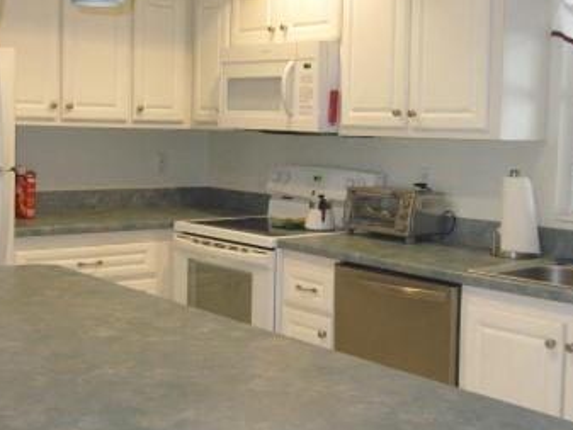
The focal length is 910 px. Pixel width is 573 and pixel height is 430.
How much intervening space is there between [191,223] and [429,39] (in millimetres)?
1489

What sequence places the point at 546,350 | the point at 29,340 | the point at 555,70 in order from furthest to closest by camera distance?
the point at 555,70 → the point at 546,350 → the point at 29,340

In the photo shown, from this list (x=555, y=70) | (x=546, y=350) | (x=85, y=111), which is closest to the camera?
(x=546, y=350)

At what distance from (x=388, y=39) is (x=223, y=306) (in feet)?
4.67

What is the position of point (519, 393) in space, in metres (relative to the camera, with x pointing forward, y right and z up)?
(2.99, 0.77, -0.59)

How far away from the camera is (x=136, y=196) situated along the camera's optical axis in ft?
16.7

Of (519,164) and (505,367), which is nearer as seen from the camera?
(505,367)

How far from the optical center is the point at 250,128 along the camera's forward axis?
435 cm

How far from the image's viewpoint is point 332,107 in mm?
4016

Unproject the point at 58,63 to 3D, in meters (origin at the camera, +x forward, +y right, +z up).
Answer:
(4.40, -1.09, 0.72)

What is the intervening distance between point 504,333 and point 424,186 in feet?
3.75

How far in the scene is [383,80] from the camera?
380cm

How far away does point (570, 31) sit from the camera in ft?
11.5

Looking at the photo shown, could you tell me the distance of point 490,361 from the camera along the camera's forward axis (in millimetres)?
3073

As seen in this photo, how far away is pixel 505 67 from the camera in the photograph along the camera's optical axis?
3369 mm

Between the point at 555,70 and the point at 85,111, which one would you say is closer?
the point at 555,70

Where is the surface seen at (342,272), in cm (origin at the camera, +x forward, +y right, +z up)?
(358, 22, -23)

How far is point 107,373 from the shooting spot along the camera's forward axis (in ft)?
5.62

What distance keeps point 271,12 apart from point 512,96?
1420 millimetres

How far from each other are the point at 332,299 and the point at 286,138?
4.68ft

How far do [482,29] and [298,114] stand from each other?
3.18 feet

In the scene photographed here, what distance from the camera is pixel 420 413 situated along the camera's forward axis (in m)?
1.51

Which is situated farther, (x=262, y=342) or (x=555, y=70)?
(x=555, y=70)
